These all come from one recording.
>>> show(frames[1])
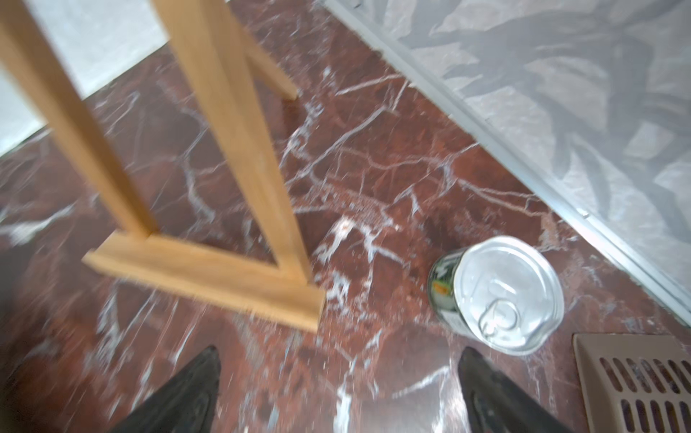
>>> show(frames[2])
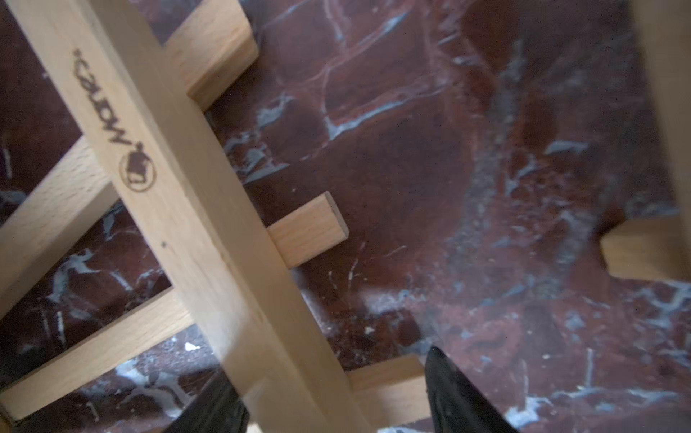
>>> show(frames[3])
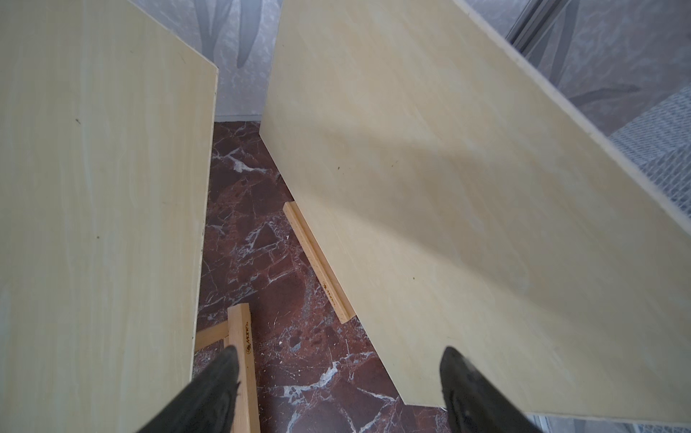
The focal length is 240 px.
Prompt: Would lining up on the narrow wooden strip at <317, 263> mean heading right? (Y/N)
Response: N

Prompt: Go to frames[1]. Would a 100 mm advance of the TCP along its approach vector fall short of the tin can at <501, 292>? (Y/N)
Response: N

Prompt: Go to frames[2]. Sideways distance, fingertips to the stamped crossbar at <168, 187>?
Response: Around 47 mm to the left.

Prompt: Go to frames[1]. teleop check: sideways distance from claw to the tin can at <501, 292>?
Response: Close to 116 mm to the right.

